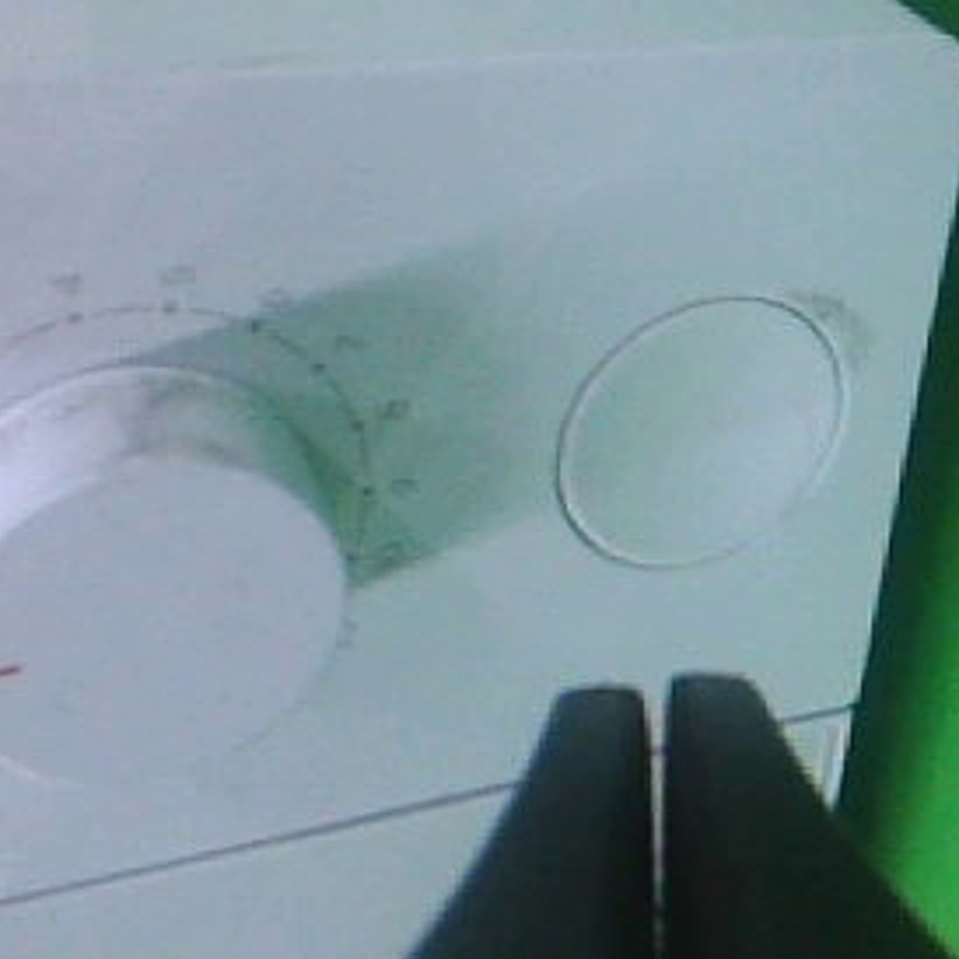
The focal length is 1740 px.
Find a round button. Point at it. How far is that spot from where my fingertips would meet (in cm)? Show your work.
Where the fingertips would meet: at (621, 810), depth ≈ 12.0 cm
Round button: at (705, 432), depth ≈ 19.0 cm
Ahead = object depth − fingertip depth = 19.0 − 12.0 = 7.0 cm
Right of the fingertips ≈ 0.9 cm
Down from the fingertips ≈ -2.3 cm
Total distance = √(ahead² + right² + down²) = √(7.0² + 0.9² + (-2.3)²) = 7.4 cm
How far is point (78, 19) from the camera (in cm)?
16.0
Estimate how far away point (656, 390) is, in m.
0.18
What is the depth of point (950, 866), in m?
0.23
